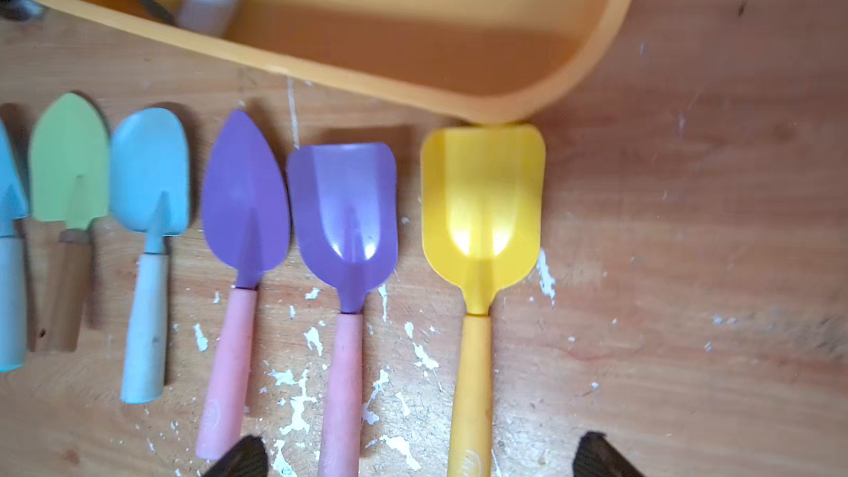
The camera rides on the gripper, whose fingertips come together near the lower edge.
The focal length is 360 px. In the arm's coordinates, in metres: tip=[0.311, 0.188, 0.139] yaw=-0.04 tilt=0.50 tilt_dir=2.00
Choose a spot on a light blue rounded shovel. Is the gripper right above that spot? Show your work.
Light blue rounded shovel: pixel (148, 142)
Spot straight below the gripper: (471, 339)
Gap right in the image ≈ -0.244 m
Gap up in the image ≈ 0.120 m
Image right, in the arm's axes = (cos(yaw), sin(yaw)) = (cos(-0.04), sin(-0.04)) = (0.999, -0.040)
Image up, in the arm's axes = (-sin(yaw), cos(yaw)) = (0.040, 0.999)
Move = gap right * image right + gap up * image up = -0.244 * (0.999, -0.040) + 0.120 * (0.040, 0.999) = (-0.239, 0.130) m
Goal = tip + move = (0.311, 0.188) + (-0.239, 0.130) = (0.072, 0.318) m
Distance to move = sqrt((-0.239)^2 + 0.130^2) = 0.272 m
Lined up (within 0.02 m)? 0.272 >= 0.02, so no
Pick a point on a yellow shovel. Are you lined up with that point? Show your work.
Yellow shovel: pixel (483, 167)
Spot straight below the gripper: (471, 339)
Gap right in the image ≈ 0.005 m
Gap up in the image ≈ 0.093 m
Image right, in the arm's axes = (cos(yaw), sin(yaw)) = (cos(-0.04), sin(-0.04)) = (0.999, -0.040)
Image up, in the arm's axes = (-sin(yaw), cos(yaw)) = (0.040, 0.999)
Move = gap right * image right + gap up * image up = 0.005 * (0.999, -0.040) + 0.093 * (0.040, 0.999) = (0.009, 0.093) m
Goal = tip + move = (0.311, 0.188) + (0.009, 0.093) = (0.320, 0.281) m
Distance to move = sqrt(0.009^2 + 0.093^2) = 0.093 m
Lined up (within 0.02 m)? 0.093 >= 0.02, so no
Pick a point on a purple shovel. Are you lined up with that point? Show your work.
Purple shovel: pixel (342, 180)
Spot straight below the gripper: (471, 339)
Gap right in the image ≈ -0.081 m
Gap up in the image ≈ 0.088 m
Image right, in the arm's axes = (cos(yaw), sin(yaw)) = (cos(-0.04), sin(-0.04)) = (0.999, -0.040)
Image up, in the arm's axes = (-sin(yaw), cos(yaw)) = (0.040, 0.999)
Move = gap right * image right + gap up * image up = -0.081 * (0.999, -0.040) + 0.088 * (0.040, 0.999) = (-0.077, 0.091) m
Goal = tip + move = (0.311, 0.188) + (-0.077, 0.091) = (0.234, 0.279) m
Distance to move = sqrt((-0.077)^2 + 0.091^2) = 0.119 m
Lined up (within 0.02 m)? 0.119 >= 0.02, so no
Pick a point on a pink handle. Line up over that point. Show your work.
Pink handle: pixel (342, 414)
Spot straight below the gripper: (471, 339)
Gap right in the image ≈ -0.079 m
Gap up in the image ≈ -0.047 m
Image right, in the arm's axes = (cos(yaw), sin(yaw)) = (cos(-0.04), sin(-0.04)) = (0.999, -0.040)
Image up, in the arm's axes = (-sin(yaw), cos(yaw)) = (0.040, 0.999)
Move = gap right * image right + gap up * image up = -0.079 * (0.999, -0.040) + (-0.047) * (0.040, 0.999) = (-0.081, -0.044) m
Goal = tip + move = (0.311, 0.188) + (-0.081, -0.044) = (0.230, 0.144) m
Distance to move = sqrt((-0.081)^2 + (-0.044)^2) = 0.092 m
Lined up to begin with (within 0.02 m)? 0.092 >= 0.02, so no
